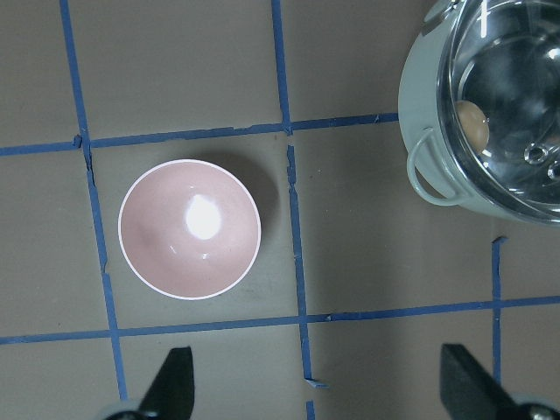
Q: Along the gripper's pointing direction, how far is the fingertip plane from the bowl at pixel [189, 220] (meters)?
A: 0.326
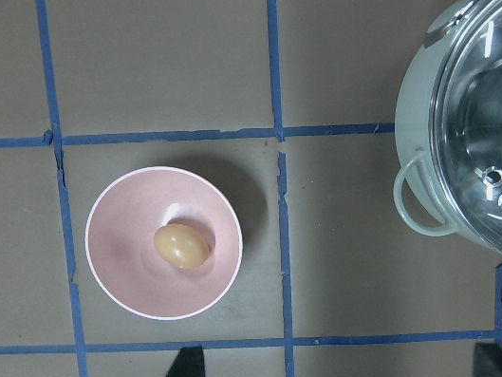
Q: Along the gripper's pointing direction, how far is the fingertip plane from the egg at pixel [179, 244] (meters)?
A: 0.287
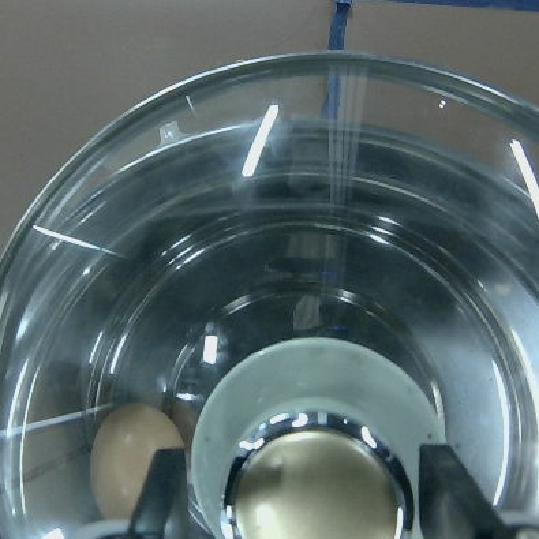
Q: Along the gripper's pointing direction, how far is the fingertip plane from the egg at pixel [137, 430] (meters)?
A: 0.100
